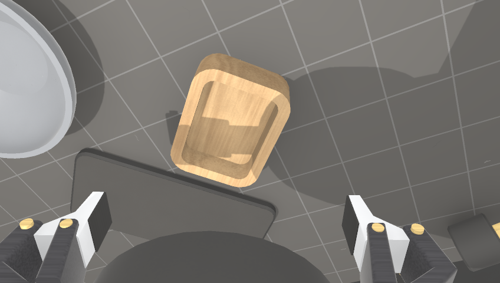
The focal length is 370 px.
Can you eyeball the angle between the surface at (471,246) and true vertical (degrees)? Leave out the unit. 25
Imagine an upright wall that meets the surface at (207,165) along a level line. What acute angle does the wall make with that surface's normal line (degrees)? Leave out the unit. 90
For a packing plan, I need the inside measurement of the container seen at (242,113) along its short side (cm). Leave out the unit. 4.6
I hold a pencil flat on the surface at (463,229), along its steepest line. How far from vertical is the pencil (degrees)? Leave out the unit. 3
